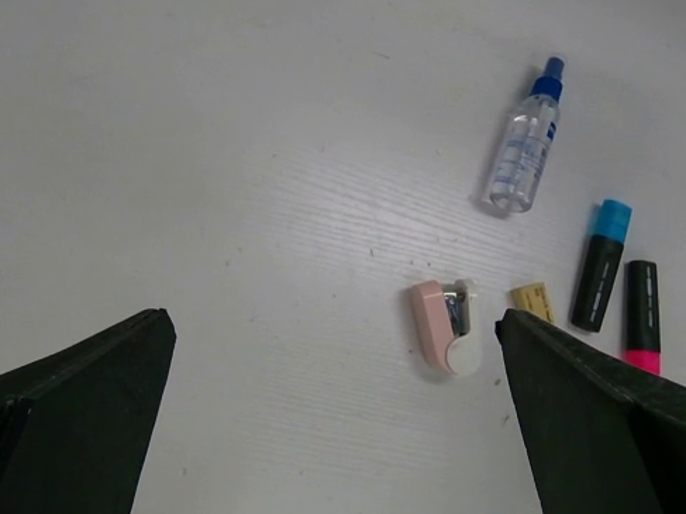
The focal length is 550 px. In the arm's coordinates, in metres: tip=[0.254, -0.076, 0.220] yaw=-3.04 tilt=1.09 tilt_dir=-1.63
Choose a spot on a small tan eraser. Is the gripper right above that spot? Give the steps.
Small tan eraser: pixel (530, 299)
Spot straight below the gripper: (250, 345)
Gap right in the image ≈ 0.199 m
Gap up in the image ≈ 0.032 m
Image right, in the arm's axes = (cos(yaw), sin(yaw)) = (cos(-3.04), sin(-3.04)) = (-0.995, -0.101)
Image up, in the arm's axes = (-sin(yaw), cos(yaw)) = (0.101, -0.995)
Move = gap right * image right + gap up * image up = 0.199 * (-0.995, -0.101) + 0.032 * (0.101, -0.995) = (-0.195, -0.052) m
New position = tip + move = (0.254, -0.076) + (-0.195, -0.052) = (0.059, -0.128) m
Distance to move = sqrt((-0.195)^2 + (-0.052)^2) = 0.202 m
Lined up (within 0.02 m)? 0.202 >= 0.02, so no
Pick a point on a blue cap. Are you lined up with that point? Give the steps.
Blue cap: pixel (614, 214)
Spot straight below the gripper: (250, 345)
Gap right in the image ≈ 0.277 m
Gap up in the image ≈ 0.099 m
Image right, in the arm's axes = (cos(yaw), sin(yaw)) = (cos(-3.04), sin(-3.04)) = (-0.995, -0.101)
Image up, in the arm's axes = (-sin(yaw), cos(yaw)) = (0.101, -0.995)
Move = gap right * image right + gap up * image up = 0.277 * (-0.995, -0.101) + 0.099 * (0.101, -0.995) = (-0.266, -0.126) m
New position = tip + move = (0.254, -0.076) + (-0.266, -0.126) = (-0.012, -0.202) m
Distance to move = sqrt((-0.266)^2 + (-0.126)^2) = 0.294 m
Lined up (within 0.02 m)? 0.294 >= 0.02, so no
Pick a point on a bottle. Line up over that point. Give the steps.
Bottle: pixel (517, 168)
Spot straight below the gripper: (250, 345)
Gap right in the image ≈ 0.184 m
Gap up in the image ≈ 0.125 m
Image right, in the arm's axes = (cos(yaw), sin(yaw)) = (cos(-3.04), sin(-3.04)) = (-0.995, -0.101)
Image up, in the arm's axes = (-sin(yaw), cos(yaw)) = (0.101, -0.995)
Move = gap right * image right + gap up * image up = 0.184 * (-0.995, -0.101) + 0.125 * (0.101, -0.995) = (-0.170, -0.143) m
New position = tip + move = (0.254, -0.076) + (-0.170, -0.143) = (0.084, -0.219) m
Distance to move = sqrt((-0.170)^2 + (-0.143)^2) = 0.222 m
Lined up before moving (within 0.02 m)? 0.222 >= 0.02, so no
